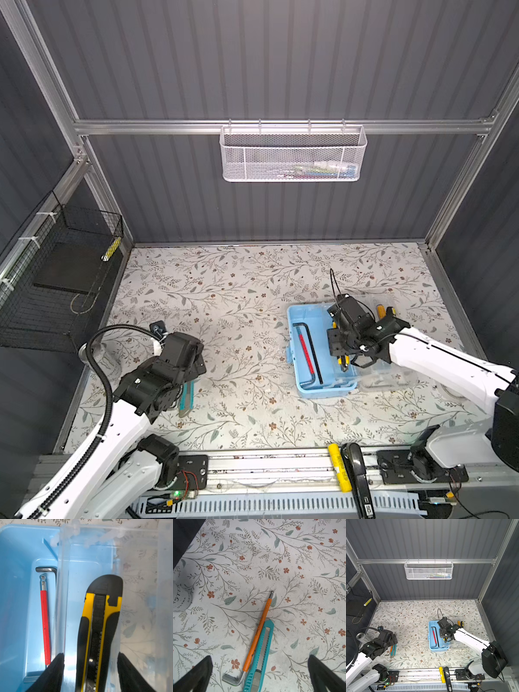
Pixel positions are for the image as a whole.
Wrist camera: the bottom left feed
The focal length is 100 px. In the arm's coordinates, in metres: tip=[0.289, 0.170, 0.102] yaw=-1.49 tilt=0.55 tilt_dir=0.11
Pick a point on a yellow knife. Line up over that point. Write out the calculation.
Yellow knife: at (101, 608)
Where the gripper would land: (90, 657)
Error right in the image ≈ 0.012 m
Error up in the image ≈ 0.045 m
Image right, in the arm's axes = (cos(yaw), sin(yaw)) = (cos(-1.49), sin(-1.49)) = (0.081, -0.997)
Image up, in the arm's axes = (-sin(yaw), cos(yaw)) = (0.997, 0.081)
Move = error right * image right + error up * image up = 0.012 * (0.081, -0.997) + 0.045 * (0.997, 0.081) = (0.046, -0.008) m
New position = tip + move = (0.289, 0.170) + (0.046, -0.008) = (0.335, 0.162) m
Distance to move = sqrt(0.046^2 + (-0.008)^2) = 0.047 m
Lined up before the move (within 0.02 m)? 0.047 >= 0.02, so no
